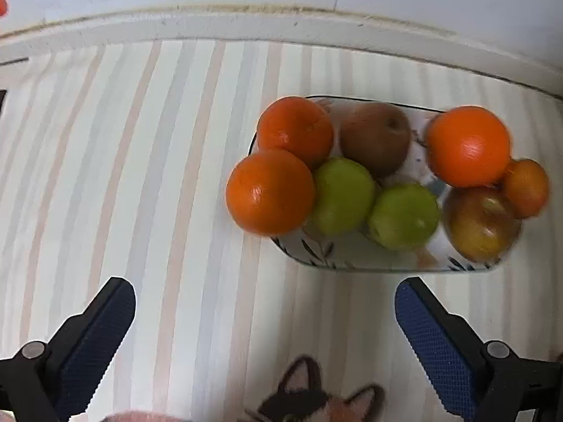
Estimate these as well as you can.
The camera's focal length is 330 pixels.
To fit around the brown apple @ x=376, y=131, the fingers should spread six centimetres.
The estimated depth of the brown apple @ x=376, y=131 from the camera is twenty-four centimetres.
